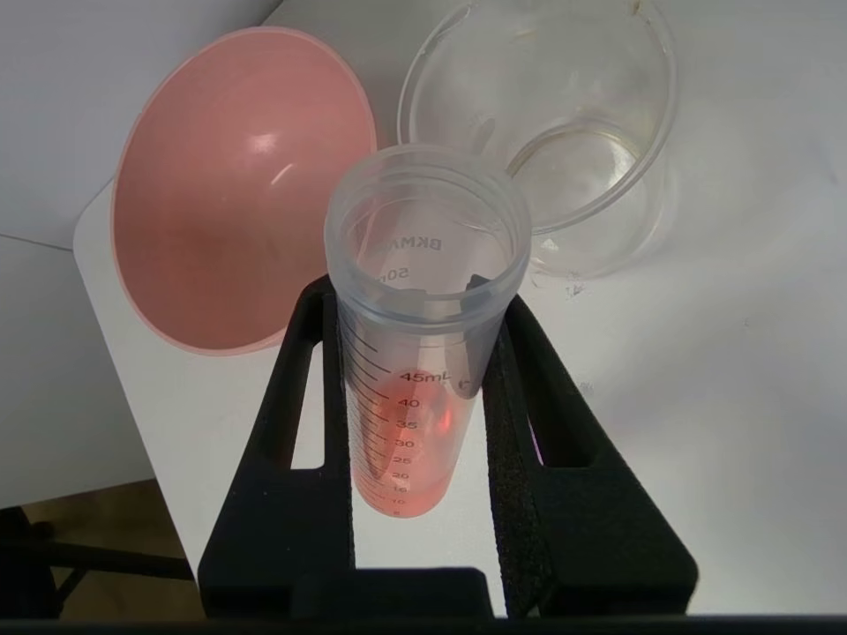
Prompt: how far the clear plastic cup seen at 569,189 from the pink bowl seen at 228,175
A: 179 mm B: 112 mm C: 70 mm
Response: A

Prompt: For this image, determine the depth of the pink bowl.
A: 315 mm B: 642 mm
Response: A

